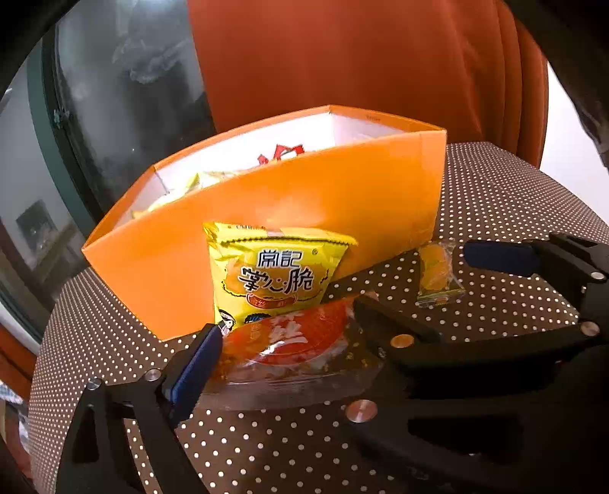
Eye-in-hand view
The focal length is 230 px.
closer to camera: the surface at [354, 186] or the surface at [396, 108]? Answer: surface at [354, 186]
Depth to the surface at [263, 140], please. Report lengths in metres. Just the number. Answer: 0.263
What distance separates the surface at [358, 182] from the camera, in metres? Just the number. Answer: 0.140
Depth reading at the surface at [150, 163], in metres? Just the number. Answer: 0.375
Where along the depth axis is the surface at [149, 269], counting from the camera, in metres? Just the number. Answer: 0.126
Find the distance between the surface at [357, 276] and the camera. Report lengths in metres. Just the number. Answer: 0.196
